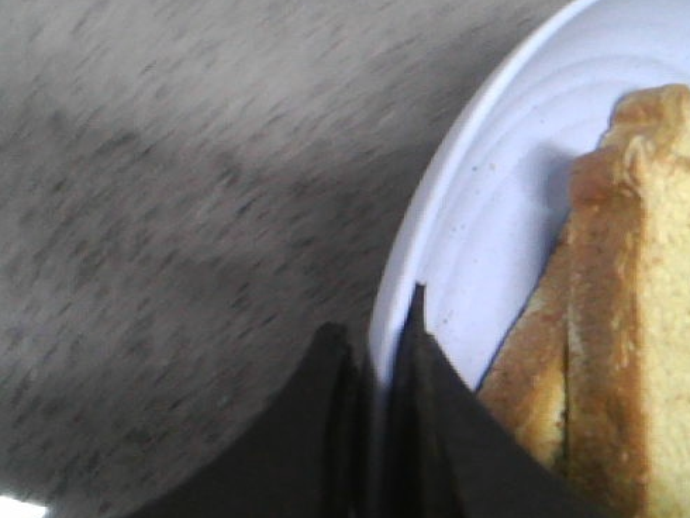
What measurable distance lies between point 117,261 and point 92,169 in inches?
1.03

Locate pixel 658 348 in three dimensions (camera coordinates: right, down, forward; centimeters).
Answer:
(6.7, 1.9, 14.6)

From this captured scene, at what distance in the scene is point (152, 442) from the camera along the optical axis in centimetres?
18.9

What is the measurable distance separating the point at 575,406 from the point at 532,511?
0.304ft

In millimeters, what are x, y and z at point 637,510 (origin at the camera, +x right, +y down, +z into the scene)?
(58, 50, 138)

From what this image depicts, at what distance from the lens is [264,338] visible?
20.1 centimetres

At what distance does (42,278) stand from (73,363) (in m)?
0.02

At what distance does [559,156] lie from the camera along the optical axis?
0.608ft

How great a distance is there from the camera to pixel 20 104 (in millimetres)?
190

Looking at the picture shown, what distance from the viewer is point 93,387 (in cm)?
18.7

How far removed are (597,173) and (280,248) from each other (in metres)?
0.09

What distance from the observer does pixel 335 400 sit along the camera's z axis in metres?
0.10

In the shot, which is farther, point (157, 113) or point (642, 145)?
point (157, 113)

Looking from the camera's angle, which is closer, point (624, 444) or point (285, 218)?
point (624, 444)

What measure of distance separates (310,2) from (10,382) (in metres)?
0.14

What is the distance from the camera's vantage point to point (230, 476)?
0.246 feet

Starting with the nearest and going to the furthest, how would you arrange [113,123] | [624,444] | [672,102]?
[624,444], [672,102], [113,123]

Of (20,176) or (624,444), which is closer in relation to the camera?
(624,444)

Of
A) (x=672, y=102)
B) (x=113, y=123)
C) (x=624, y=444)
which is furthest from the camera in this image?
(x=113, y=123)

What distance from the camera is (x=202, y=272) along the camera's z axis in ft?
0.65

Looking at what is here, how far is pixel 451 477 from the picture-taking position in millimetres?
76

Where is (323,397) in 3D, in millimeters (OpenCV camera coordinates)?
(-3, 19, 96)

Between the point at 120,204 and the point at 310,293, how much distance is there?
0.192 ft
